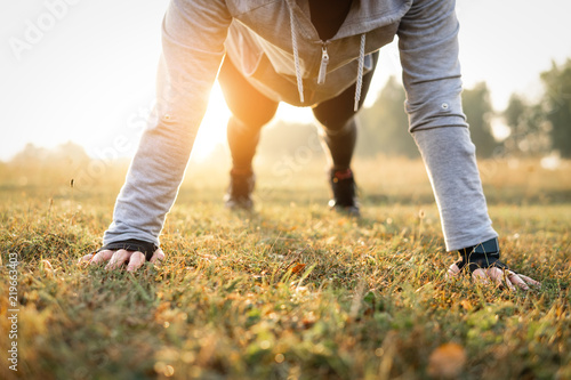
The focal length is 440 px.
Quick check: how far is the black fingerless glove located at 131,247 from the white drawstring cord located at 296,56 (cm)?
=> They're about 43.8 centimeters apart.
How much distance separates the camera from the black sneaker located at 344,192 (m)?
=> I'd estimate 1.388 meters.
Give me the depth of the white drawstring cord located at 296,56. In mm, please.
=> Around 799 millimeters.
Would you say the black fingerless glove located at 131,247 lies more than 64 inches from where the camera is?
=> no
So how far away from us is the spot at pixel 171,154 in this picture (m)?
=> The depth is 0.746 meters.
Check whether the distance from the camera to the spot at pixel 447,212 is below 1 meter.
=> yes
